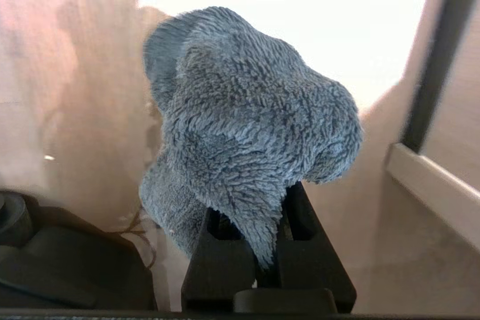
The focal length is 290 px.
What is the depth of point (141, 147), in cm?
47.9
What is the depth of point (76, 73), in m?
0.41
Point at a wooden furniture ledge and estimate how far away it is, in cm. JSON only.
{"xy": [441, 191], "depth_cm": 41.8}
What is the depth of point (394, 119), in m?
0.49
